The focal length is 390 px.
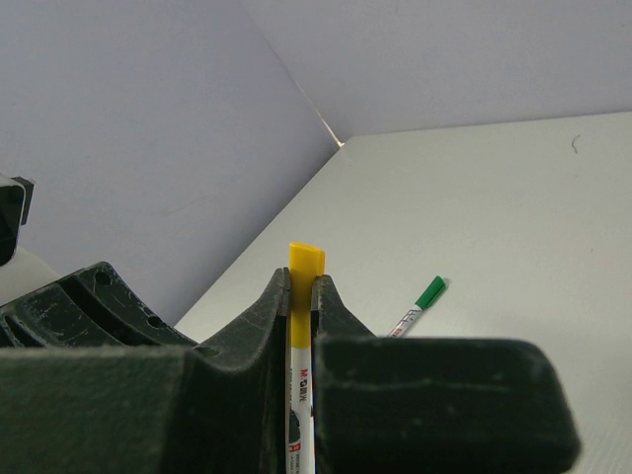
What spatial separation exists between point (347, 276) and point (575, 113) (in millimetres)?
364

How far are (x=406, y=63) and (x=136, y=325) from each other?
574 mm

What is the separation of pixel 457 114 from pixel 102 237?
63.1 cm

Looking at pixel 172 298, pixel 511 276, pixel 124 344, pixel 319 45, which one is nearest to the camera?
pixel 124 344

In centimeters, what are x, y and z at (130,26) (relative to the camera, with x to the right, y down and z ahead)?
(-32.3, -34.8, 64.4)

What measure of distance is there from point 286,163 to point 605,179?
59.5 centimetres

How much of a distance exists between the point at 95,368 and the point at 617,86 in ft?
1.873

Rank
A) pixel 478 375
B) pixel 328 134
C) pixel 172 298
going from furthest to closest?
pixel 328 134
pixel 172 298
pixel 478 375

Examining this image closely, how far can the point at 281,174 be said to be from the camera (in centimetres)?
84.9

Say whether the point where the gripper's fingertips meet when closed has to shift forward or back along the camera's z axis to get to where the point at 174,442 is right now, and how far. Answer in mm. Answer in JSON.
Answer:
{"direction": "back", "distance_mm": 110}

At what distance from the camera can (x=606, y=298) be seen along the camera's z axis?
0.318 m

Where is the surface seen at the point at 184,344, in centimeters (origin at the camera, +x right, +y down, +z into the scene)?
(-6.7, 5.3, 18.7)

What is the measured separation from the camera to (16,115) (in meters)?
0.576

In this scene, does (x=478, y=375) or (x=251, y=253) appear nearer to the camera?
(x=478, y=375)

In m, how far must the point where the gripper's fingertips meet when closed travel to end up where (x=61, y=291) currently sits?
0.110

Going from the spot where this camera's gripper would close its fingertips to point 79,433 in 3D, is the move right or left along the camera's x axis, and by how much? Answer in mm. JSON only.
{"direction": "left", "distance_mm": 16}

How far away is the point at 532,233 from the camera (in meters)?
0.405

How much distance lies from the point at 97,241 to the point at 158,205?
0.387 ft

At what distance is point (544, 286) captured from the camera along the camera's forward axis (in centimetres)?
35.6

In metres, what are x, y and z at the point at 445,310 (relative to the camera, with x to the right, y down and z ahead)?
(0.126, 0.079, 0.400)

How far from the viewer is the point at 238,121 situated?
775 millimetres

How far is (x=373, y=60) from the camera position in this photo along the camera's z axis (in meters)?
0.647

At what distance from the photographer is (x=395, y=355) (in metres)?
0.034

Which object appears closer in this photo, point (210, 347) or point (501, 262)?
point (210, 347)

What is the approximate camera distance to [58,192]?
2.035 ft

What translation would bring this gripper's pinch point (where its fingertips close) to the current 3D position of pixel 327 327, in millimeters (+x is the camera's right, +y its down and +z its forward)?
(4, 5, -59)

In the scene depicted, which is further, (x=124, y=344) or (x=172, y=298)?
(x=172, y=298)
